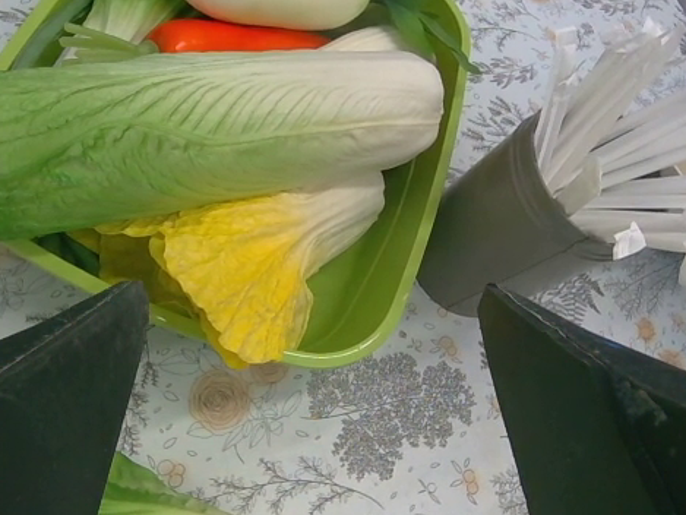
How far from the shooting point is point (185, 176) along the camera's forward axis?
10.76 inches

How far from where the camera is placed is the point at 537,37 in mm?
626

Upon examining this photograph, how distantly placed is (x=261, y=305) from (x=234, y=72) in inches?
4.54

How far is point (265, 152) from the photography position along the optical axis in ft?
0.950

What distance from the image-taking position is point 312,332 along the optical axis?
401 millimetres

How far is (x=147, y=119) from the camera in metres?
0.257

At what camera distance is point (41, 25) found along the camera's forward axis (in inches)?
12.93

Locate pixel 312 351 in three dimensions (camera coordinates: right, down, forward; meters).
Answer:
(-0.019, 0.056, 0.348)

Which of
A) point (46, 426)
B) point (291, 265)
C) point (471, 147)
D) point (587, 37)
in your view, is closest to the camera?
point (46, 426)

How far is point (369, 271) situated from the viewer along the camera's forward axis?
416mm

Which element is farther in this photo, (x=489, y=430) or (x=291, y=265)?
(x=489, y=430)

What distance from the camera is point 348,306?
40.8 cm

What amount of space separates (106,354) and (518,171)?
0.915ft

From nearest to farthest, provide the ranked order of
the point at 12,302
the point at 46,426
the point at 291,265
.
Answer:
1. the point at 46,426
2. the point at 291,265
3. the point at 12,302

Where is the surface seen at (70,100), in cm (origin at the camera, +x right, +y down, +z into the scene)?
(-12.0, -6.9, 24.4)

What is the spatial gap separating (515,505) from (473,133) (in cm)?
31.6

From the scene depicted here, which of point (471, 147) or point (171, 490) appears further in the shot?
point (471, 147)

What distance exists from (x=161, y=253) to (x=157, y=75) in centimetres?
8.4

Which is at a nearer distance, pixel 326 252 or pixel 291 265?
pixel 291 265

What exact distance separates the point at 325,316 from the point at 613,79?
0.777 ft

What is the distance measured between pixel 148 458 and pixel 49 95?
21.9cm

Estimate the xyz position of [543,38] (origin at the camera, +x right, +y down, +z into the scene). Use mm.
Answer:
(222, -242, 629)

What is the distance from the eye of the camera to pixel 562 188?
34.5cm
